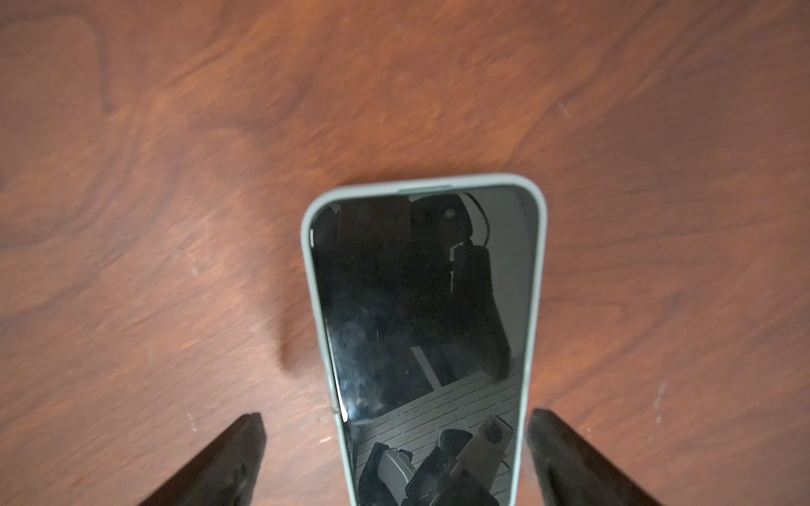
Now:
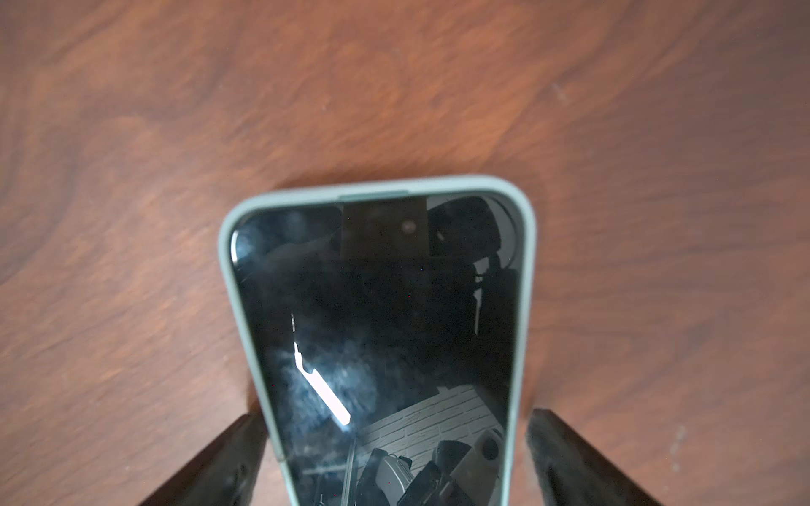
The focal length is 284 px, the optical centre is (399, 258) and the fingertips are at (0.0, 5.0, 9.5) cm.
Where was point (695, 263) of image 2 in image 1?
[670, 244]
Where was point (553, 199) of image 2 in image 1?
[558, 192]
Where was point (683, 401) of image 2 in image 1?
[663, 361]
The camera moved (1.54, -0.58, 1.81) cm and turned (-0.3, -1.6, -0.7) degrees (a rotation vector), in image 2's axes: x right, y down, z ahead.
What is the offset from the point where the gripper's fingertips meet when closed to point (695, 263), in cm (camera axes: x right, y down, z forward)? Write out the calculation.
Match in image 1: (670, 244)
Lens distortion: small
Without the rotation = (670, 244) rotated by (0.3, 1.6, 0.7) degrees = (686, 246)
Parallax in y = 246 - 263 = -17 px
Pixels from centre = 246 - 258 = -12 px
Depth = (focal length · move down - pixels from centre · move ahead) / parallax = (284 · (-0.58) - (-12) · 1.81) / (-17) = (-164.72 - (-21.72)) / (-17) = -143 / (-17) = 8.4 cm
Right of the camera = (x - centre x) · depth / focal length = (695 - 399) · 8.4 / 284 = 8.8 cm
Down from the camera = (y - centre y) · depth / focal length = (263 - 258) · 8.4 / 284 = 0.1 cm
From the fingertips = (right, down, depth) - fingertips = (8.8, 0.1, 8.4) - (0.0, 5.0, 9.5) = (8.8, -4.9, -1.1) cm
Between the fingers? no
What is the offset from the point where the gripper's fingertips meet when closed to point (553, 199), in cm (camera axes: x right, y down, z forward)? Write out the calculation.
Match in image 1: (558, 192)
Lens distortion: small
Without the rotation = (558, 192) rotated by (0.3, 1.6, 0.7) degrees = (570, 191)
Parallax in x = 570 - 553 = 17 px
Pixels from centre = 570 - 399 = 171 px
Depth = (focal length · move right - pixels from centre · move ahead) / parallax = (284 · 1.54 - 171 · 1.81) / 17 = (437.36 - 309.51) / 17 = 127.85 / 17 = 7.5 cm
Right of the camera = (x - centre x) · depth / focal length = (553 - 399) · 7.5 / 284 = 4.1 cm
Down from the camera = (y - centre y) · depth / focal length = (199 - 258) · 7.5 / 284 = -1.6 cm
From the fingertips = (right, down, depth) - fingertips = (4.1, -1.6, 7.5) - (0.0, 5.0, 9.5) = (4.1, -6.6, -2.0) cm
Between the fingers? no
